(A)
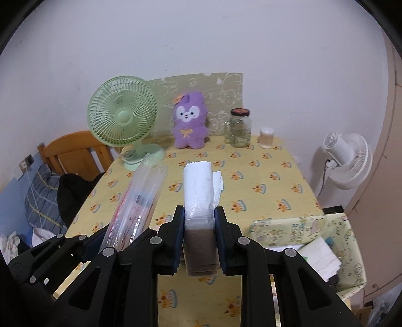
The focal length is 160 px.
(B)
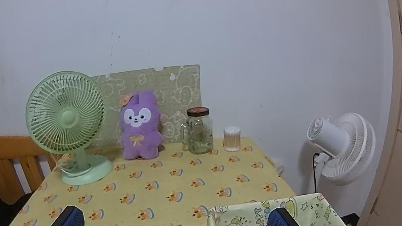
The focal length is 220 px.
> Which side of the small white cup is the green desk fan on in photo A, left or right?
left
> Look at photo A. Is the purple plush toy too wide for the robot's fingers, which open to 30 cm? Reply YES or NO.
NO.
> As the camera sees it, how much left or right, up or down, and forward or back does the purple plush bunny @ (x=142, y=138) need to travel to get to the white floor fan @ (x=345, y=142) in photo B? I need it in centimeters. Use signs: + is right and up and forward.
72.0, -0.8, -6.6
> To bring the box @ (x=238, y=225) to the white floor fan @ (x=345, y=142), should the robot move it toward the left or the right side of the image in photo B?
right
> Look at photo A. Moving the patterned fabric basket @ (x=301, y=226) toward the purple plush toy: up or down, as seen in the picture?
up
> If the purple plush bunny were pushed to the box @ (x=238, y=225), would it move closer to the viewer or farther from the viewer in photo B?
closer
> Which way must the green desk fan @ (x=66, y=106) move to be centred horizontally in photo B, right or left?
right
